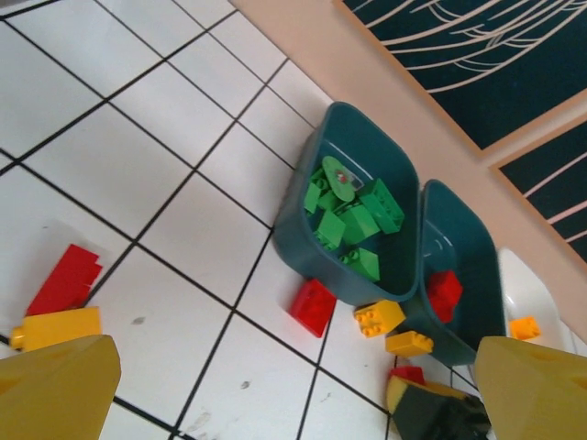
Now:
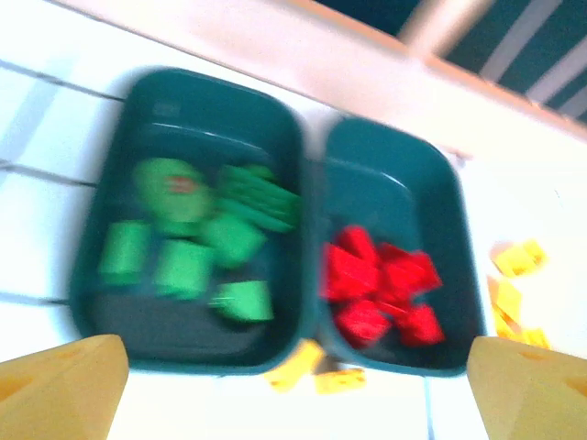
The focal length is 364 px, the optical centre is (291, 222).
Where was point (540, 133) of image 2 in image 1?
[548, 249]
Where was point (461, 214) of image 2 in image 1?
[497, 273]
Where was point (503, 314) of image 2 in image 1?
hidden
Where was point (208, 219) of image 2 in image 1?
[351, 205]
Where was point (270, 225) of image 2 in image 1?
[385, 225]
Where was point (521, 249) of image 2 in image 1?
[525, 320]
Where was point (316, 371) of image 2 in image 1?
[389, 335]
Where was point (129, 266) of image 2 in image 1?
[312, 209]
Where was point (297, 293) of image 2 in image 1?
[403, 269]
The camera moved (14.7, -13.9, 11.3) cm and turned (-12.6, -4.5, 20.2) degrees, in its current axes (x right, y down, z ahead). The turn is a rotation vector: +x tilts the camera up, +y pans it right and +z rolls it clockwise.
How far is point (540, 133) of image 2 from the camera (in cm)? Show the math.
Same point in image 1: (548, 249)
Lens distortion: small
With the camera's turn undone = (548, 249) rotated by (12.6, 4.5, -20.2) degrees = (582, 64)
Disparity in y = 64 - 133 = -69 px
Pixels from centre = 64 - 222 = -158 px
Depth = (focal length · move down - pixels from centre · move ahead) / disparity = (364 · (-13.9) - (-158) · 11.3) / (-69) = (-5059.6 - (-1785.4)) / (-69) = -3274.2 / (-69) = 47.5 cm
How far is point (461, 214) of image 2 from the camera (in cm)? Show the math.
Same point in image 1: (497, 273)
Lens distortion: small
With the camera's turn undone = (497, 273) rotated by (12.6, 4.5, -20.2) degrees = (531, 110)
Disparity in y = 110 - 214 = -104 px
Pixels from centre = 110 - 222 = -112 px
Depth = (focal length · move down - pixels from centre · move ahead) / disparity = (364 · (-13.9) - (-112) · 11.3) / (-104) = (-5059.6 - (-1265.6)) / (-104) = -3794 / (-104) = 36.5 cm
